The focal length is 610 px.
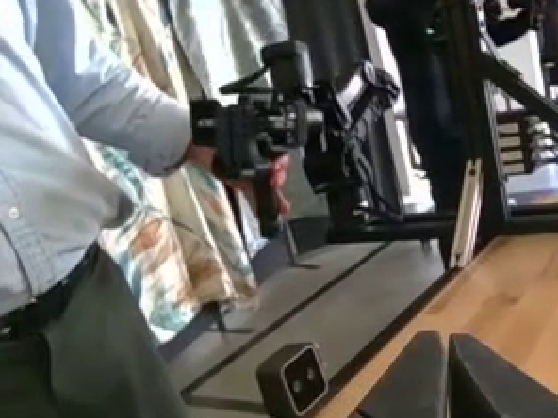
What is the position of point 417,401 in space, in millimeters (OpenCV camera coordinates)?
(17, 24, 72)

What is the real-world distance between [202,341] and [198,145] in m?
2.30

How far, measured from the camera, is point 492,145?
2.514 ft

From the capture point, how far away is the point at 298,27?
365.8 cm

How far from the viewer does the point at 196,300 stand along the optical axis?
2.91m

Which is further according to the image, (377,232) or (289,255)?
(289,255)

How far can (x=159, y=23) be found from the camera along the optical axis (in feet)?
9.81

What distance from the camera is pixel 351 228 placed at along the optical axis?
952 mm

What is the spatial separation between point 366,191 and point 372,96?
0.16 m

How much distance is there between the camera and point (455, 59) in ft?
2.47

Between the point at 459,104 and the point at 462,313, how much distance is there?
30.6 centimetres

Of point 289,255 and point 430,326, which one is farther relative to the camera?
point 289,255

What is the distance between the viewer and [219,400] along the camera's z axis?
7.568ft

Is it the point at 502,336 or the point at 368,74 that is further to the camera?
the point at 368,74

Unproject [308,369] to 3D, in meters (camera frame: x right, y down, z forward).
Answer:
(0.025, 0.132, 0.497)

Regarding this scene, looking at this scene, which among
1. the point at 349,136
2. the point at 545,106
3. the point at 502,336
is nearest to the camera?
the point at 502,336

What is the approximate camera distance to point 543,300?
0.56m

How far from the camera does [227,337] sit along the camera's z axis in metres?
2.89

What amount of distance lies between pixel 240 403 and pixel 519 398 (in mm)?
2265

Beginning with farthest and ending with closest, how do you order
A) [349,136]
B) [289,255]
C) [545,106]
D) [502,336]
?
[289,255], [349,136], [545,106], [502,336]

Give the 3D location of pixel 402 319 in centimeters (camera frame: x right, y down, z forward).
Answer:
(12.7, 11.3, 61.2)

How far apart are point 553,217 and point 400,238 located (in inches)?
9.11

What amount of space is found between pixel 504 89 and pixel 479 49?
57 millimetres
